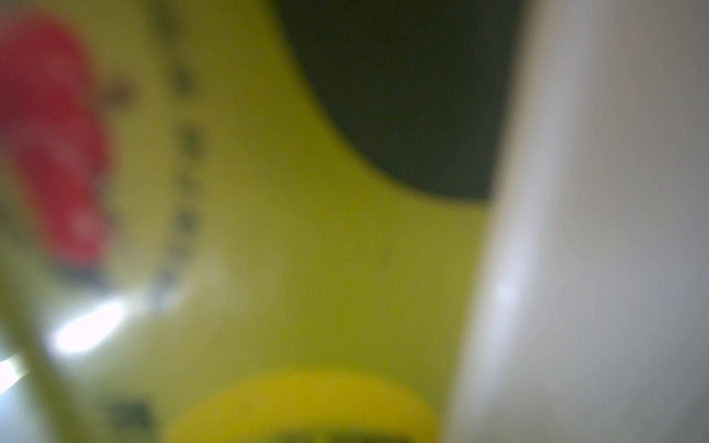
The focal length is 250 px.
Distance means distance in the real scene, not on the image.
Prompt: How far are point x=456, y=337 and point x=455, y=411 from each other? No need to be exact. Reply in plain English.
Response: Between point x=456, y=337 and point x=455, y=411, the distance is 2 cm.

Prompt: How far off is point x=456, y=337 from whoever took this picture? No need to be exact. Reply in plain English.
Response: The scene depth at point x=456, y=337 is 7 cm.

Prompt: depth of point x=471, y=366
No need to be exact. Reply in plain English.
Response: The scene depth at point x=471, y=366 is 7 cm.

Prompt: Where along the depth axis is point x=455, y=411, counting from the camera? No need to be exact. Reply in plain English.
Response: The depth of point x=455, y=411 is 7 cm.

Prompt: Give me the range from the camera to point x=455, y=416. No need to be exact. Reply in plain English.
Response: The depth of point x=455, y=416 is 7 cm.

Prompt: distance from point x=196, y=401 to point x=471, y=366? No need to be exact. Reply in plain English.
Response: A string stretched from point x=196, y=401 to point x=471, y=366 would measure 7 cm.

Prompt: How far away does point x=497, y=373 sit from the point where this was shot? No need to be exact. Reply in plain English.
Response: Point x=497, y=373 sits 7 cm from the camera.

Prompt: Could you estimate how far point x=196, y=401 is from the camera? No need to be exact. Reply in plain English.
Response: The distance between the camera and point x=196, y=401 comes out to 5 cm.

